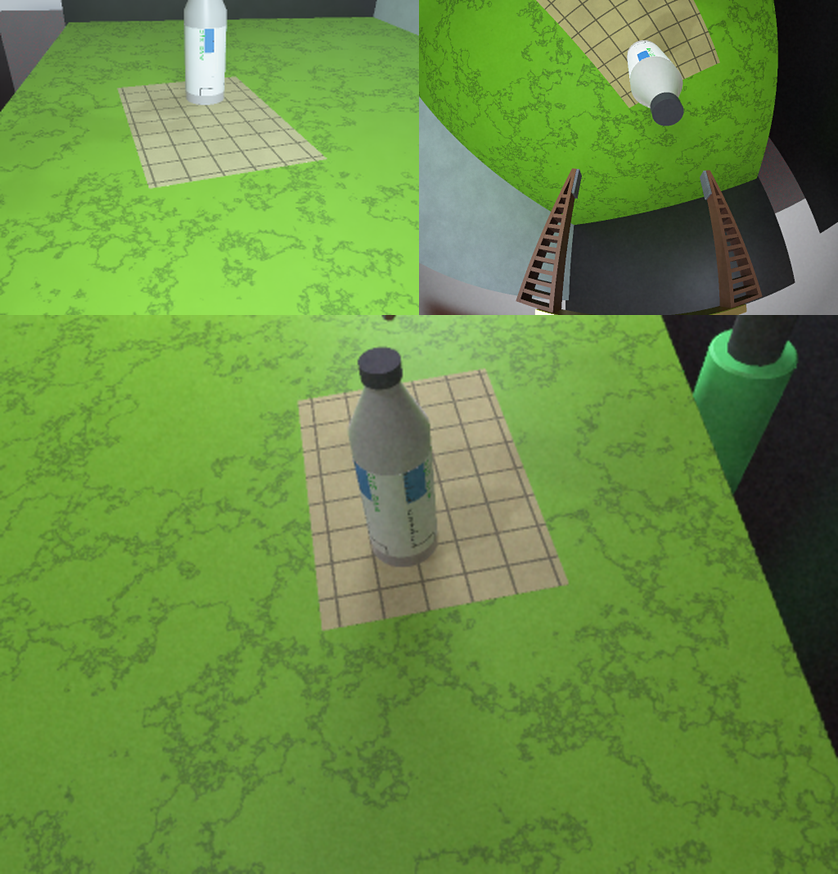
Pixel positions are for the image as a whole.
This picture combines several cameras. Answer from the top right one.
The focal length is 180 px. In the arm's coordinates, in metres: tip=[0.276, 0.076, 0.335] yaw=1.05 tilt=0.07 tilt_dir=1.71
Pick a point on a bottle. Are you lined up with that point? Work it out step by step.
Bottle: at (655, 82)
Spot straight below the gripper: (629, 67)
Offset right in the picture ~ 0.020 m
Offset up in the picture ~ 0.040 m (measured parallel to the ground, though from here the point appears below the landing spot)
Picture right, in the arm's axes = (cos(yaw), sin(yaw)) = (cos(1.05), sin(1.05)) = (0.498, 0.867)
Picture up, in the arm's axes = (-sin(yaw), cos(yaw)) = (-0.867, 0.498)
Move = offset right * picture right + offset up * picture up = 0.020 * (0.498, 0.867) + 0.040 * (-0.867, 0.498) = (-0.025, 0.037) m
Goal = tip + move = (0.276, 0.076) + (-0.025, 0.037) = (0.251, 0.113) m
Length of the move = sqrt((-0.025)**2 + 0.037**2) = 0.045 m
Lined up (within 0.02 m)? 0.045 >= 0.02, so no
